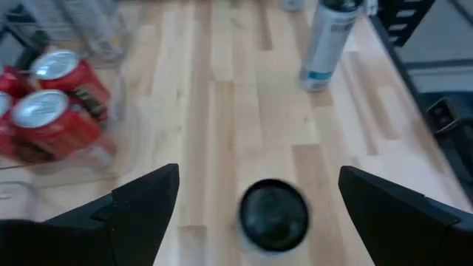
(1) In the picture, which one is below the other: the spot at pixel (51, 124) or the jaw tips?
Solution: the jaw tips
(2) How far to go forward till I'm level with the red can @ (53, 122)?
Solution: 15.4 cm
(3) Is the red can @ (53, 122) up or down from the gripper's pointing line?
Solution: down
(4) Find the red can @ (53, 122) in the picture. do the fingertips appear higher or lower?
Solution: lower
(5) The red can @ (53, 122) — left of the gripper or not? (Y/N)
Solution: Y
